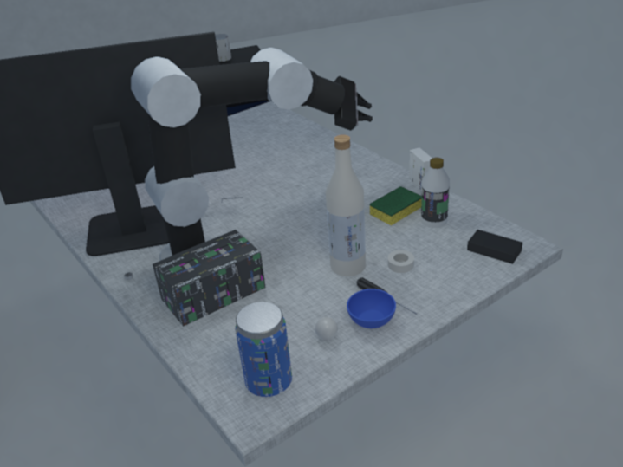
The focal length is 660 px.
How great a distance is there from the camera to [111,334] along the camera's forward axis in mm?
2265

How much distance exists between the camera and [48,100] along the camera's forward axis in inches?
53.83

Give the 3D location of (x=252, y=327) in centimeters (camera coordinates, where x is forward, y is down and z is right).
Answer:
(104.8, 15.0, -9.3)

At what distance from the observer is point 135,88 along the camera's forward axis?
1.230 metres

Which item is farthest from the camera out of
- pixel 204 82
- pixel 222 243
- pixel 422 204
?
pixel 422 204

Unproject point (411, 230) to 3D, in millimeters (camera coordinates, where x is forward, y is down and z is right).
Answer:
(1499, -6, 227)

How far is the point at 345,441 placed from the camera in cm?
183.5

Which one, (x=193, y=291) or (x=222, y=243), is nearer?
(x=193, y=291)

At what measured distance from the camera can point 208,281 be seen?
1.270 meters

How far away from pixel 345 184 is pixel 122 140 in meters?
0.505

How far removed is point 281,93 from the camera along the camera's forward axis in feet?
4.399

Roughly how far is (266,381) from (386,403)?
3.034 ft

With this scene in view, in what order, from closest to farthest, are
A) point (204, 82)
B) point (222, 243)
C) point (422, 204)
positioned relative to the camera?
1. point (204, 82)
2. point (222, 243)
3. point (422, 204)

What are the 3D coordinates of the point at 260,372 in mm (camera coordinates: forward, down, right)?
(1083, 228, -84)

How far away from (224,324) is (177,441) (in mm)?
754

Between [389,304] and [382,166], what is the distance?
0.581m

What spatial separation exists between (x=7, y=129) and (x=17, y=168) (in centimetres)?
9.1

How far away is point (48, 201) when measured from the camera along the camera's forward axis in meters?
1.721

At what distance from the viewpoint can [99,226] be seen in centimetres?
158.6

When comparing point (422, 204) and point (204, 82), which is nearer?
point (204, 82)

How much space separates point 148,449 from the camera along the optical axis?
1862 millimetres

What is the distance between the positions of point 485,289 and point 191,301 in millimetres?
579

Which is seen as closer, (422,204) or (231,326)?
(231,326)
